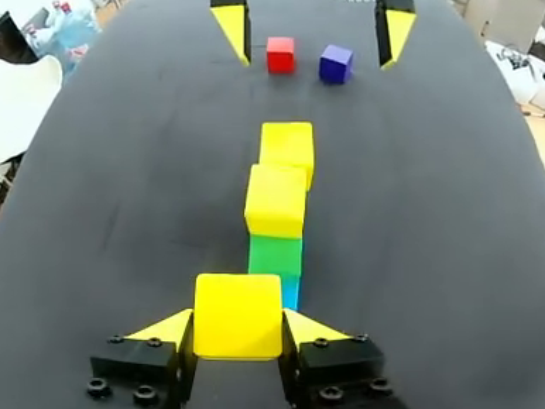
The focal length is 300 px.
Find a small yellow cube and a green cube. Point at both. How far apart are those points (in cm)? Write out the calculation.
Small yellow cube: pixel (274, 202), depth ≈ 15.4 cm
Green cube: pixel (271, 254), depth ≈ 17.0 cm
Gap in the image plane ≈ 3.0 cm
Depth gap = 17.0 - 15.4 = 1.6 cm
Total distance = sqrt(gap in the image plane^2 + depth gap^2) = sqrt(3.0^2 + 1.6^2) = 3.4 cm
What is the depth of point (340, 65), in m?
0.282
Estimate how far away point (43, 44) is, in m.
1.380
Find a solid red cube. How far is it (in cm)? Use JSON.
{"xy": [281, 47], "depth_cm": 30.0}
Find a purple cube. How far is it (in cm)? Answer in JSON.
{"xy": [338, 59], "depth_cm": 28.1}
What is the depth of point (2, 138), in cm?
89.4
